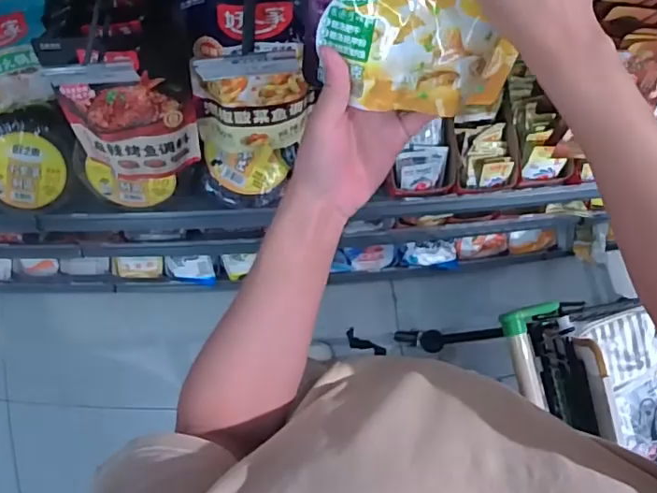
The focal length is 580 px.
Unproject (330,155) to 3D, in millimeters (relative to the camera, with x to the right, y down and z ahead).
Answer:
(1, -69, 439)

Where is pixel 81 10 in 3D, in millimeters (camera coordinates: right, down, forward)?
(-291, -247, 571)

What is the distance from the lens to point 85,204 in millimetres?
962

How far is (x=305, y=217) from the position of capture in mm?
457

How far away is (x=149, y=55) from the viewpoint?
1.975 ft

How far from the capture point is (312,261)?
0.473 metres

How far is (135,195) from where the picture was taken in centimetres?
93.9

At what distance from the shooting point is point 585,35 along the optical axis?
0.325 meters

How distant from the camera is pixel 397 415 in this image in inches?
16.04

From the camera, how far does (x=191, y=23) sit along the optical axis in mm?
593

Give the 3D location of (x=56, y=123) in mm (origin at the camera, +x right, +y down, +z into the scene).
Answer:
(-460, -179, 870)

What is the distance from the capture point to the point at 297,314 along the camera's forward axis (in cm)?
48.0
